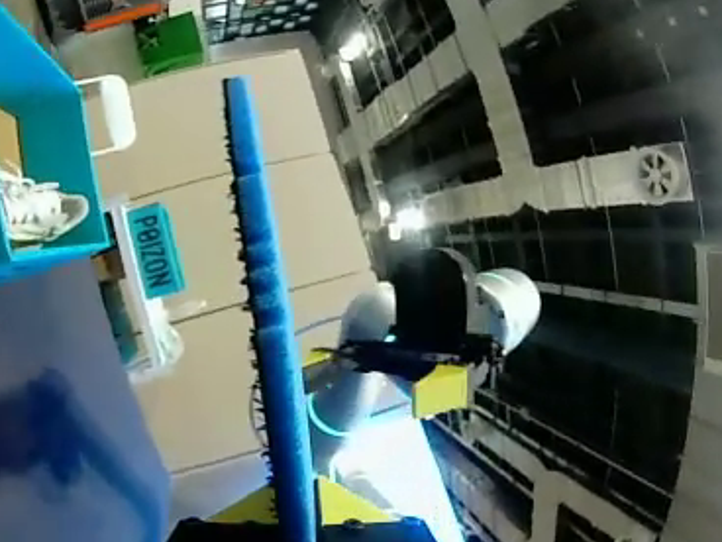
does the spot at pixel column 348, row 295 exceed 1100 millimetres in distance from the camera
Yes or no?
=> Yes
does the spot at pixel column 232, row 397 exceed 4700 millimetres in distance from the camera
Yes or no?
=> No
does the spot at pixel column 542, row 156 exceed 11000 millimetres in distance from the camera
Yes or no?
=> No
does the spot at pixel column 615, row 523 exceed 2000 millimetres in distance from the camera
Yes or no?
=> Yes
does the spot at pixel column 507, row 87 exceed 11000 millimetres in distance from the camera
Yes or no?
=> No
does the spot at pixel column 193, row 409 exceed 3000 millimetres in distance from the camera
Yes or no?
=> No
